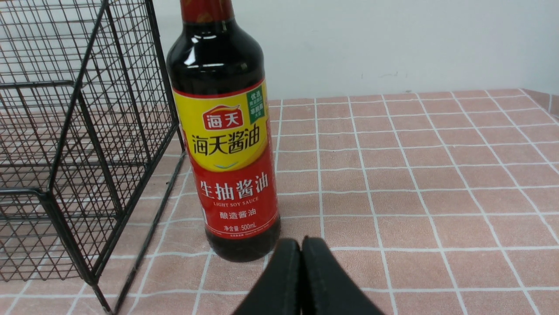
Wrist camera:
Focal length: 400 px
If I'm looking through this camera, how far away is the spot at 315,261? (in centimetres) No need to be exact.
10 cm
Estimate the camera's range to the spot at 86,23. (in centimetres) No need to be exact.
52 cm
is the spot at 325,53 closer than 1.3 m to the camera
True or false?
true
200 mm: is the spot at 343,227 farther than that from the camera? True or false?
true
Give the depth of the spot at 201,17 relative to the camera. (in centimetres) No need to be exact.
22 cm
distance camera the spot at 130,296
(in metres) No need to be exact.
0.30 m
